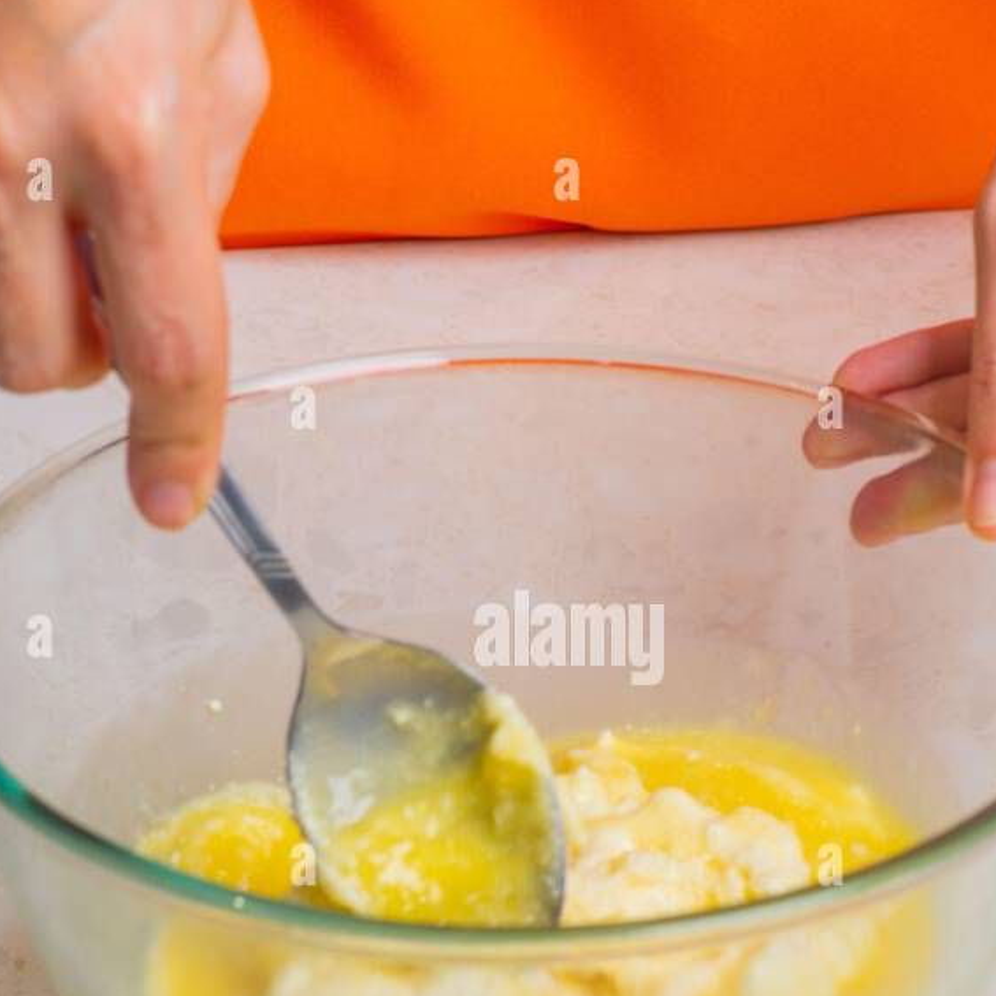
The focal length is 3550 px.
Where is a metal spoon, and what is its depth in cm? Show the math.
Location: (371, 707)
Edges: (76, 241), (529, 926)
Apparent size = sqrt((529 - 76)**2 + (926 - 241)**2) = 821 px
Actual size ~ 15.2 cm
Distance = focal length * actual size / apparent size = 3550 * 15.2 / 821 = 65.7 cm
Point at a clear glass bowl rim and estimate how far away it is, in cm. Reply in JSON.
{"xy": [503, 938], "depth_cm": 53.9}
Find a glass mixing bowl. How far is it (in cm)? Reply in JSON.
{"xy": [415, 557], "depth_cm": 72.0}
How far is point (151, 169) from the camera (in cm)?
59.1
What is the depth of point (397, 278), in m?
0.934
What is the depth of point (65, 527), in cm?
65.4
